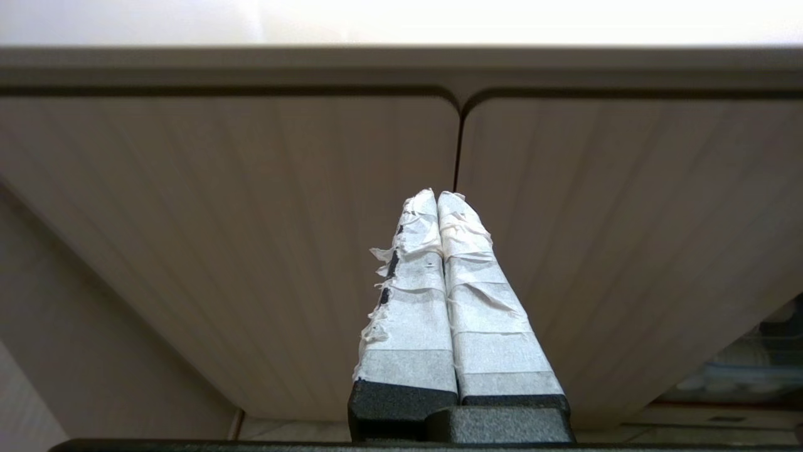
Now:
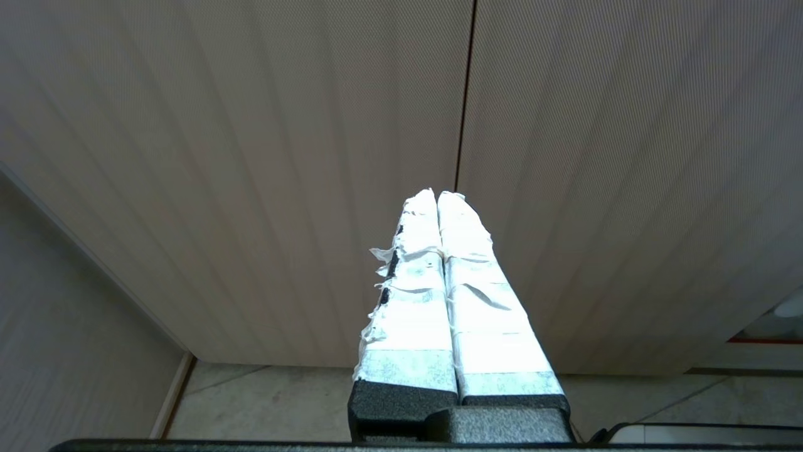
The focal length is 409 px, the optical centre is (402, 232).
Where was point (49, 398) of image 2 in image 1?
hidden
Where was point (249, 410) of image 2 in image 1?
out of view
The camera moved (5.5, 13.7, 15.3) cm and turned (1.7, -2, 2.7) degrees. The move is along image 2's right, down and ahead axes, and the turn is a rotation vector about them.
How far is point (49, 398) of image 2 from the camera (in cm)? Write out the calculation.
In image 1: hidden, so can't triangulate
Depth ≈ 54.3 cm
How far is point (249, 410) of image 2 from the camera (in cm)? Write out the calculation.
In image 1: out of view, so can't triangulate
Depth ≈ 86.6 cm
